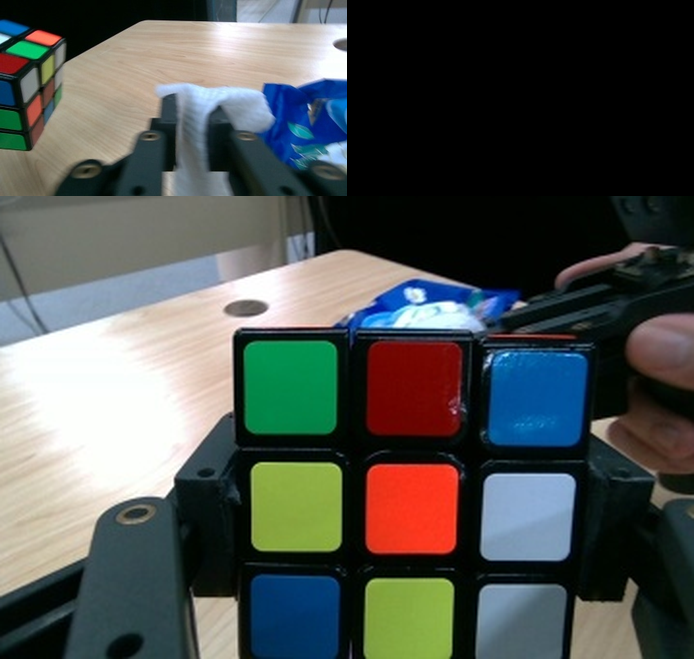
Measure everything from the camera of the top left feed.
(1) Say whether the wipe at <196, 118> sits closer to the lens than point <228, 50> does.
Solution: Yes.
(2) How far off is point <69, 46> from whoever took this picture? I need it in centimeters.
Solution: That's 105.2 centimeters.
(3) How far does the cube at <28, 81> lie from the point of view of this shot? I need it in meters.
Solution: Estimated at 0.088 meters.
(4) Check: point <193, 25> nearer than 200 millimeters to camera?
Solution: No.
